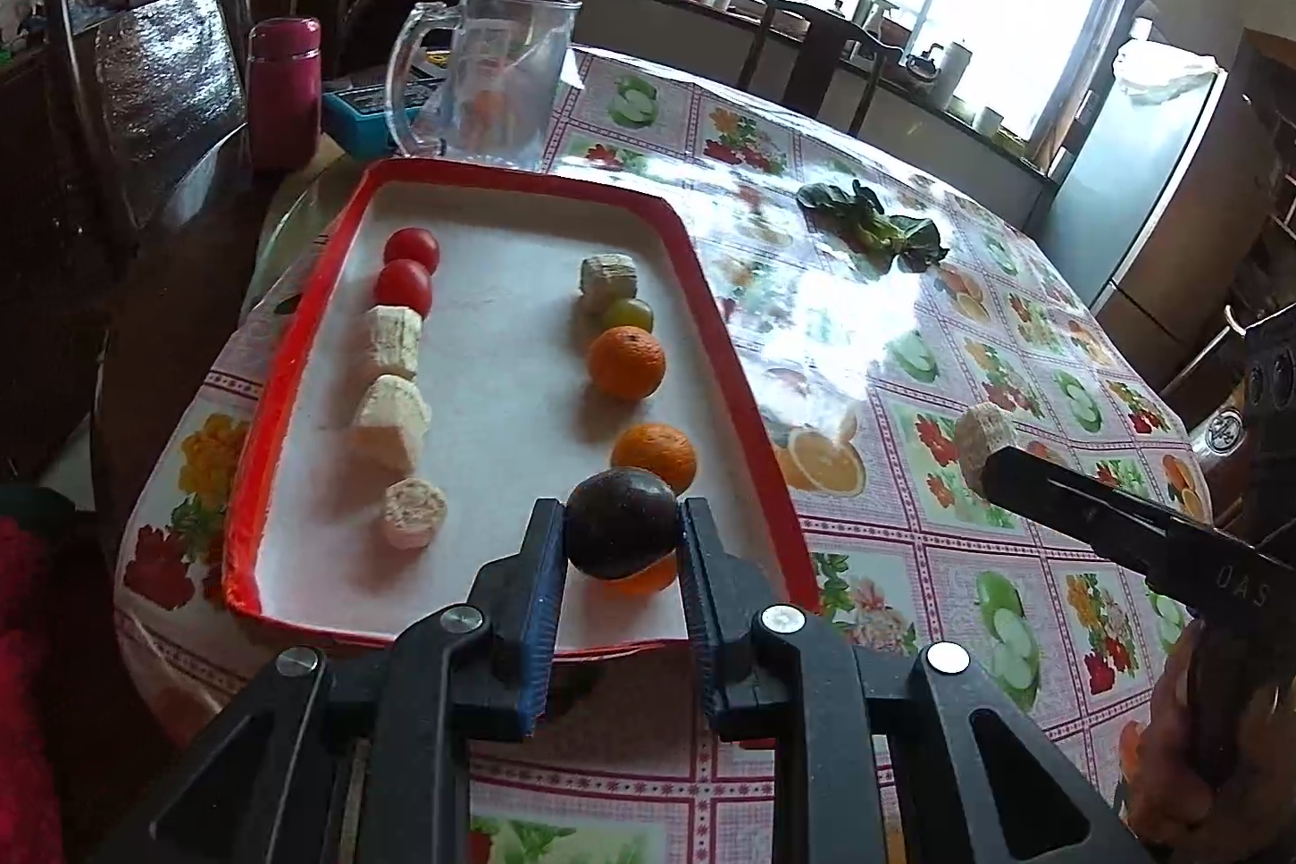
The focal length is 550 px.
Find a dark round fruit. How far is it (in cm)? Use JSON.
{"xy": [619, 526], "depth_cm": 11.1}
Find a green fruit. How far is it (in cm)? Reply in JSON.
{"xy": [629, 313], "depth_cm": 28.3}
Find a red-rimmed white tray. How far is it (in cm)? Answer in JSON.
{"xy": [520, 425], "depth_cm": 24.0}
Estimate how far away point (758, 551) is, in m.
0.217
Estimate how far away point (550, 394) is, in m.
0.257
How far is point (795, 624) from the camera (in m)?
0.077
